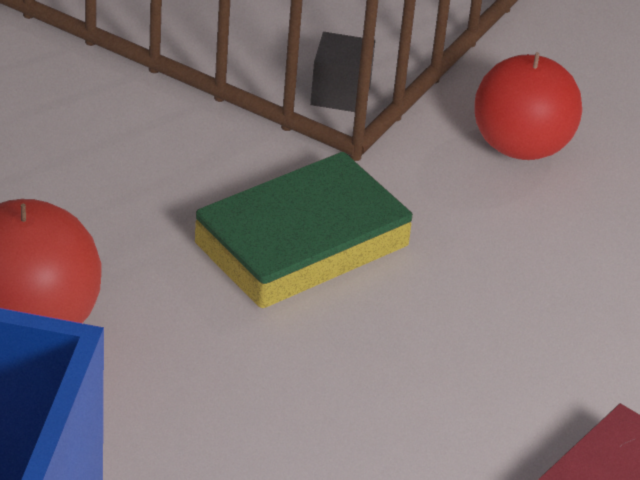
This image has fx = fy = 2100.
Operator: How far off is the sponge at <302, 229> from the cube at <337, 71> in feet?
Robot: 0.5 feet
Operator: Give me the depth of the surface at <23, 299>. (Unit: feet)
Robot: 3.6 feet
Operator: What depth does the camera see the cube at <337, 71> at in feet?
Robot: 4.3 feet
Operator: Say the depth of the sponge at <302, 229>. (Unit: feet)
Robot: 3.9 feet
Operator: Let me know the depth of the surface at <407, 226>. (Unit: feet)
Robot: 4.0 feet
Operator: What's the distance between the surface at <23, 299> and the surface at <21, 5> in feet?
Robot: 1.1 feet
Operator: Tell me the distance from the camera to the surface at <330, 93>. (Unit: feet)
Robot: 4.3 feet
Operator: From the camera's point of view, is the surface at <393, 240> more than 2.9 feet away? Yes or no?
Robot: yes
